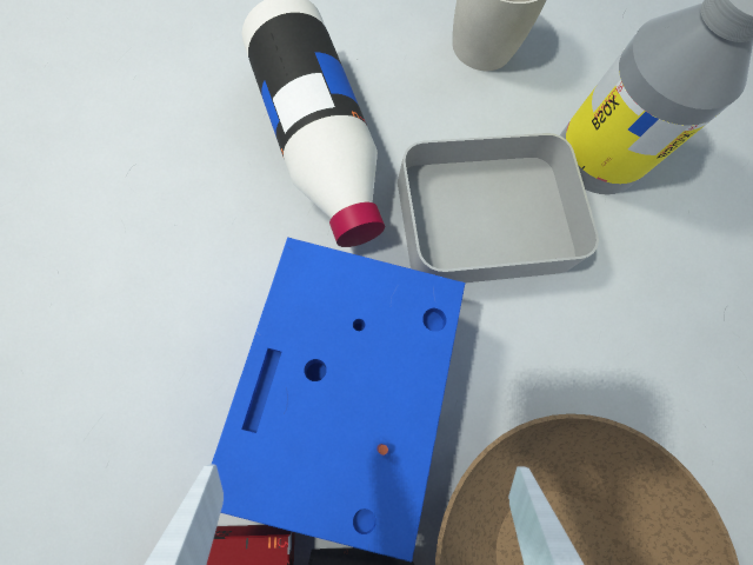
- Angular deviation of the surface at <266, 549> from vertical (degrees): 90 deg
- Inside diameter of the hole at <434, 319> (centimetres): 1.2 cm
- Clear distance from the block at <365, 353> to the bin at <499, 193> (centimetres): 1.2 cm
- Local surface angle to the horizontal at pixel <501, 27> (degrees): 88 deg
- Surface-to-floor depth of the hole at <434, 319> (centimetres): 0.8 cm
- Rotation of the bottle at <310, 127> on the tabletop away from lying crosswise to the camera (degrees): 70 deg
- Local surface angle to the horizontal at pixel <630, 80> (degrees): 90 deg
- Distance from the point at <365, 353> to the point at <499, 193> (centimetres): 15.9 cm
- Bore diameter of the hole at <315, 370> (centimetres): 1.1 cm
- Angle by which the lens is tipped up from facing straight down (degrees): 18 deg
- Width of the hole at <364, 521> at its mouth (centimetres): 1.0 cm
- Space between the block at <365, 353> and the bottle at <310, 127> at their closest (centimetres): 1.3 cm
